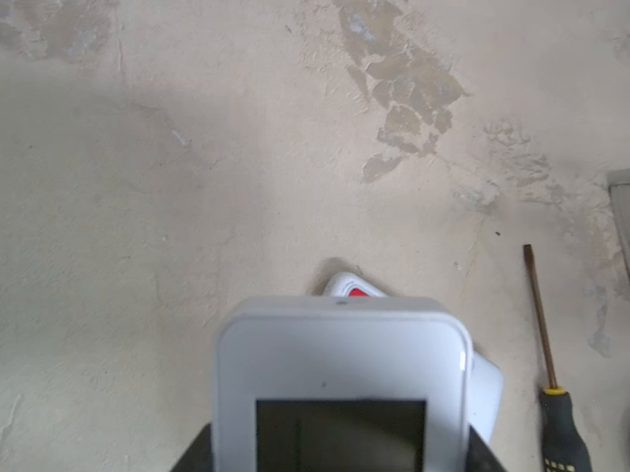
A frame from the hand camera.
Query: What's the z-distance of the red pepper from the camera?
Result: I don't see a red pepper.
Query: Point to the white remote.
Result: 338,364
Query: The spot at 141,330 is how far from the screwdriver at 565,464?
Result: 27.7 centimeters
